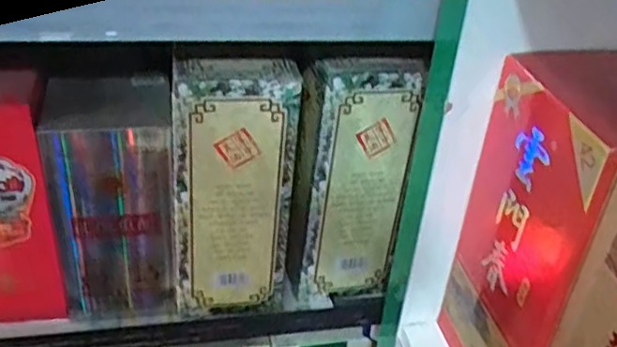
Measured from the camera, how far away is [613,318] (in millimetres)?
383

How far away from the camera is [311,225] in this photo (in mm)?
659

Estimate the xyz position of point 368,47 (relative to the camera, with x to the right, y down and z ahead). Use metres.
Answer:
(0.057, -0.122, 0.618)

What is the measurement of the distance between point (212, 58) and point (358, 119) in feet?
0.482

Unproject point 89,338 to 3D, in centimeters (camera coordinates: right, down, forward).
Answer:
(-22.0, 16.6, 64.6)

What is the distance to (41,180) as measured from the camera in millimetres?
570

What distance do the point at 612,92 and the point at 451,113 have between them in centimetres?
11.4

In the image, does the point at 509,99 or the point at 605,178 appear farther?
the point at 509,99

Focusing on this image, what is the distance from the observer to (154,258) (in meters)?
0.642

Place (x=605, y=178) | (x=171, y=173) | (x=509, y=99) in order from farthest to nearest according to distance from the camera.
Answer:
(x=171, y=173)
(x=509, y=99)
(x=605, y=178)

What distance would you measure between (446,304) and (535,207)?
0.188 meters

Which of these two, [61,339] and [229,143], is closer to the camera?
[229,143]

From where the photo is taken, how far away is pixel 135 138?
22.64 inches

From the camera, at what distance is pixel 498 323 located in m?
0.499

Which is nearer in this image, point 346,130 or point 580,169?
point 580,169

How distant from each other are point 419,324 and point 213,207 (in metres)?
0.227

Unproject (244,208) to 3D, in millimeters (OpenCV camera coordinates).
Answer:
(-63, 34, 627)

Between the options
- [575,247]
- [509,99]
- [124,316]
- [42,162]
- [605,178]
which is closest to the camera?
[605,178]

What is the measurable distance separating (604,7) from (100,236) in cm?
46.7

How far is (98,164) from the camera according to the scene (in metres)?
0.587

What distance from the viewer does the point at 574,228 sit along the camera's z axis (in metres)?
0.410

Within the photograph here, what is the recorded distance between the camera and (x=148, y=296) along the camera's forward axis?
2.211ft

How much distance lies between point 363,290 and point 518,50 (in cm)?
35.1
